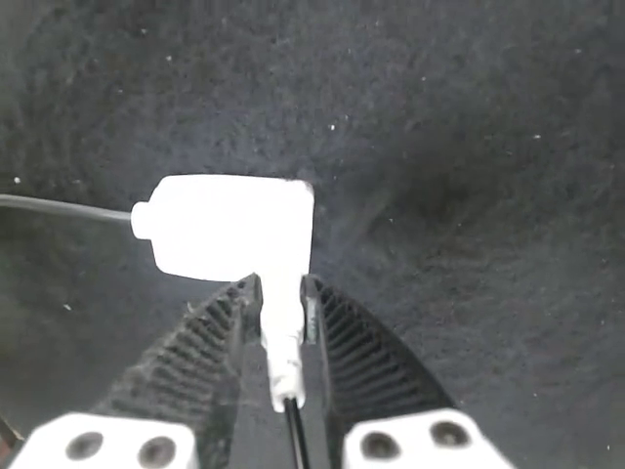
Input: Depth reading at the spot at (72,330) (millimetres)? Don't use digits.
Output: One hundred eighty-nine millimetres.
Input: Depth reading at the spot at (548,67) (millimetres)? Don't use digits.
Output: One hundred sixteen millimetres.
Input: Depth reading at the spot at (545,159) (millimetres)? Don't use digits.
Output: One hundred thirty-one millimetres.
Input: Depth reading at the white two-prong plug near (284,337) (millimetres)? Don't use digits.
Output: One hundred twenty millimetres.
